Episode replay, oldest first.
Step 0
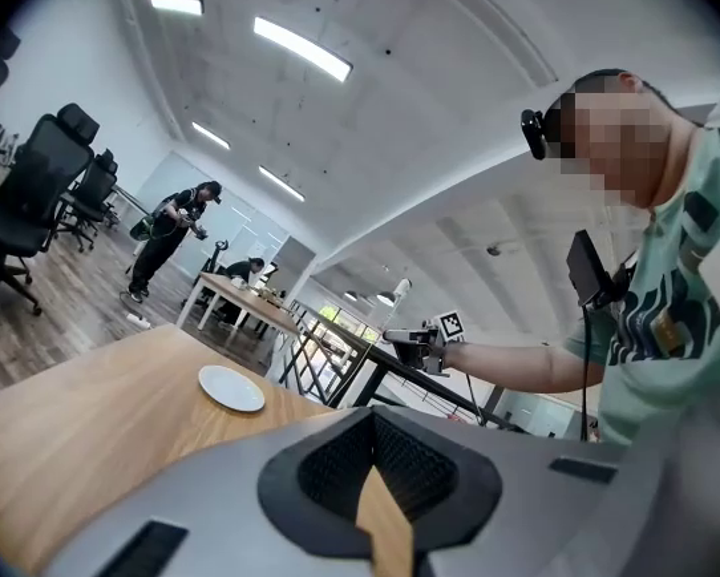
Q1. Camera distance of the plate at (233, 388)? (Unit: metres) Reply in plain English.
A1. It's roughly 0.37 m from the lens.

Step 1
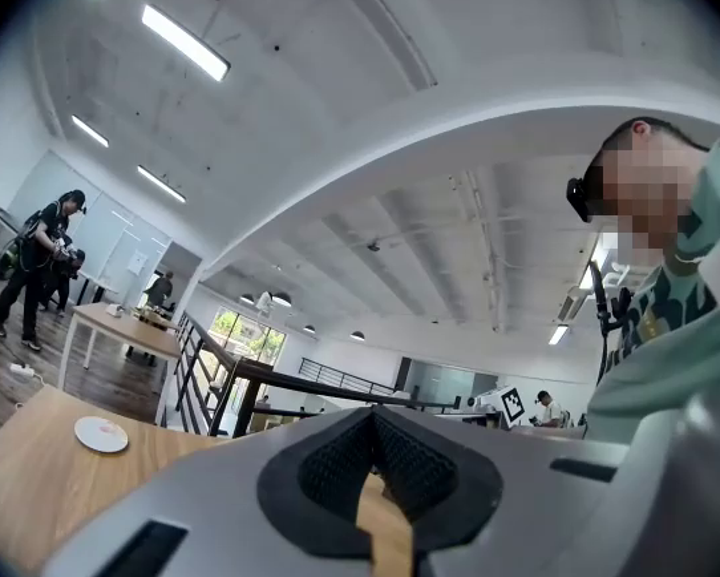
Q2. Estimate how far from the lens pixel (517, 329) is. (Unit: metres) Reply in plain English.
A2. Its depth is about 4.70 m.

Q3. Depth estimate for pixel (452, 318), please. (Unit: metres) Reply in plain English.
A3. 5.71 m from the camera.

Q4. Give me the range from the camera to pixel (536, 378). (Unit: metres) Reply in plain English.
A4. Roughly 3.92 m from the viewpoint.

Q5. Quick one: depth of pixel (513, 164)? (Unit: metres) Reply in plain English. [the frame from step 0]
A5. 0.81 m, roughly.

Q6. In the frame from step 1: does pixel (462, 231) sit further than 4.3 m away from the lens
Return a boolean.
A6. false

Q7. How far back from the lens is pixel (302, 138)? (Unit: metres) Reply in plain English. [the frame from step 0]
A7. Depth: 3.67 m.

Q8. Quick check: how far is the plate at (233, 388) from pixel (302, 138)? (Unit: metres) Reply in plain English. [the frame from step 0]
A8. Around 4.81 m.

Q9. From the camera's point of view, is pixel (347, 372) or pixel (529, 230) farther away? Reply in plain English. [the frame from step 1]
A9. I'd go with pixel (347, 372).

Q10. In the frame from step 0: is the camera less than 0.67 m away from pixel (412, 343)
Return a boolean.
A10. true

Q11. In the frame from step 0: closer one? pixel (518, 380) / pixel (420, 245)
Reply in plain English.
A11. Pixel (518, 380), by the look of it.

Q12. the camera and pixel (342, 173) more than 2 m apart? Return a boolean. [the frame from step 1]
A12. false

